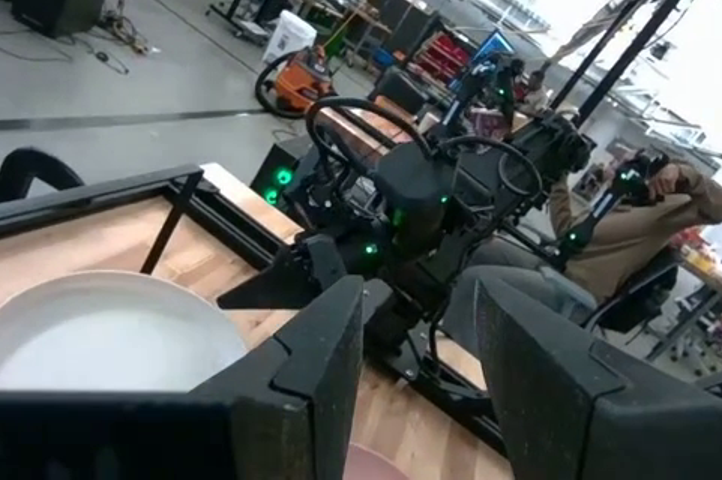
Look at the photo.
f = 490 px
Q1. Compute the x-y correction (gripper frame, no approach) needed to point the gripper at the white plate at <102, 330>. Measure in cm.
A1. left by 22.6 cm, down by 15.7 cm

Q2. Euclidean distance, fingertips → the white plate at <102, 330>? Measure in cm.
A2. ~35.3 cm

